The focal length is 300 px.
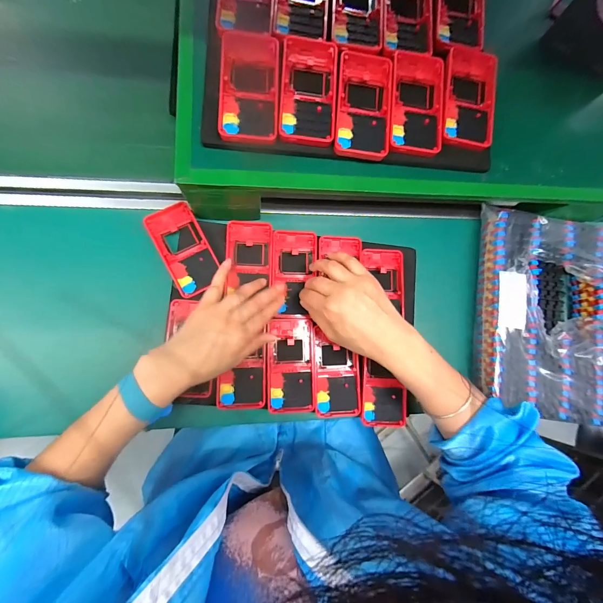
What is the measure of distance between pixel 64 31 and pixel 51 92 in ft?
1.02

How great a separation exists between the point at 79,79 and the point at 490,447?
2289mm

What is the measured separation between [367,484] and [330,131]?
17.26 inches

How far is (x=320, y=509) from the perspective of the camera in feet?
0.98

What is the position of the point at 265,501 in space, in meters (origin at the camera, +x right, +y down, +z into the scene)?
(-0.038, 0.209, 0.316)

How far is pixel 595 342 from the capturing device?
44.2cm

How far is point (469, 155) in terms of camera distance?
0.38 m

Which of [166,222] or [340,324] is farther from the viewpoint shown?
[166,222]

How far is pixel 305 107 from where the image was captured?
343 mm

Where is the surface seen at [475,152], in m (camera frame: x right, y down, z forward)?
(0.215, -0.184, 0.374)

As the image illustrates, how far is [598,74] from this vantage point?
1.331 feet

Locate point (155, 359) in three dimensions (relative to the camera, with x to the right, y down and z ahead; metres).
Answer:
(-0.159, 0.063, 0.329)

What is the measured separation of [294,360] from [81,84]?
210.9 cm

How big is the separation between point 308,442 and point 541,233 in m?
0.47

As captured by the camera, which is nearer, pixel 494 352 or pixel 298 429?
pixel 494 352

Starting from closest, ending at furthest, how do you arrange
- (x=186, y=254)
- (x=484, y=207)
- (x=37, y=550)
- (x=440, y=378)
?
(x=37, y=550)
(x=440, y=378)
(x=186, y=254)
(x=484, y=207)

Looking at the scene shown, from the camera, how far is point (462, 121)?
37.1cm

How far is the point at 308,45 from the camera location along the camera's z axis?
352 millimetres

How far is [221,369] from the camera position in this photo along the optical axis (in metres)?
0.35

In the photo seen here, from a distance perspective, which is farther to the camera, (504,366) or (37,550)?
(504,366)

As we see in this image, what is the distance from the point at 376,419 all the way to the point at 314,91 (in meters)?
0.42

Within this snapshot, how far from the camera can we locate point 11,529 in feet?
0.80

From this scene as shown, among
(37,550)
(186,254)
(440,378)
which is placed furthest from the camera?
(186,254)
